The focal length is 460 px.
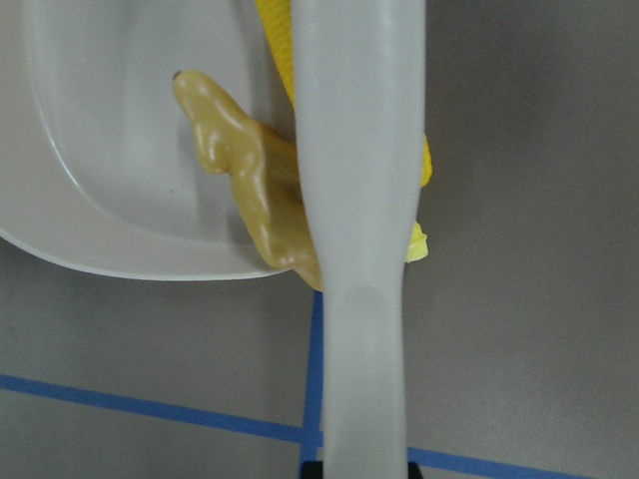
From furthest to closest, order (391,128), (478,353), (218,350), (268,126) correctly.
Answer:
1. (218,350)
2. (478,353)
3. (268,126)
4. (391,128)

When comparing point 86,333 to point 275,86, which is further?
point 86,333

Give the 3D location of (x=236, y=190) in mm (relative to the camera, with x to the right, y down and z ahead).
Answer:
(-39, -22, 213)

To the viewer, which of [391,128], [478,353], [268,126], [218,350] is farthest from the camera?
[218,350]

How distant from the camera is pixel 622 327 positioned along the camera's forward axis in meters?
0.23

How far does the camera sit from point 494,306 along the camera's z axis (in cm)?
23.8

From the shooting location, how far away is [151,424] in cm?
28.4

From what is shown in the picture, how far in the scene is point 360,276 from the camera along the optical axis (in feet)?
0.44

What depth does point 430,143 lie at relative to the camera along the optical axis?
9.02 inches

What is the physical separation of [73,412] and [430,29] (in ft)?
1.00

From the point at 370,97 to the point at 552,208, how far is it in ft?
0.46

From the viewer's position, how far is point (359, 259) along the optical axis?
133mm

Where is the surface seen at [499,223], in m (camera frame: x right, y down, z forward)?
(0.089, -0.007, 0.230)

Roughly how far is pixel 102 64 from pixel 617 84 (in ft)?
0.85

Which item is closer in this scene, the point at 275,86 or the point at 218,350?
the point at 275,86

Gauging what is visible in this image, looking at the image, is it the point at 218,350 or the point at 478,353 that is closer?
the point at 478,353

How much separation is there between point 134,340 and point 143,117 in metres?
0.13

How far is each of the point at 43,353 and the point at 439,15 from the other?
300mm

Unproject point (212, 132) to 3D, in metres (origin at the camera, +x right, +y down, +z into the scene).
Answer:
(-0.049, -0.048, 0.209)

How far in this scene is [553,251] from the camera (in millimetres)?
229

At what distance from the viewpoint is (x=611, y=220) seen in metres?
0.22

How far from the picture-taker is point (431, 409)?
0.831 ft

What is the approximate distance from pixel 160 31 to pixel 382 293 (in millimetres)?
193
